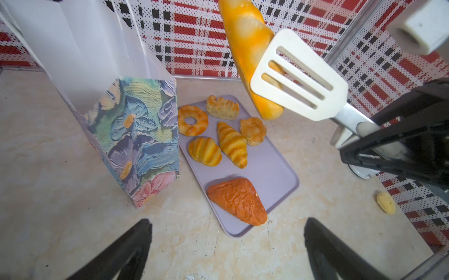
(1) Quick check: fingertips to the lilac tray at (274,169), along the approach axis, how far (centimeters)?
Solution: 31.9 centimeters in the pointing direction.
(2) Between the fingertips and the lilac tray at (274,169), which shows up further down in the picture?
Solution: The fingertips are further down in the picture.
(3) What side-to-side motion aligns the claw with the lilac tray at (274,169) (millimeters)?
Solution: About 143 millimeters to the right.
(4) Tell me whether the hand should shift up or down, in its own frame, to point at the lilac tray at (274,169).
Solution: Shift down.
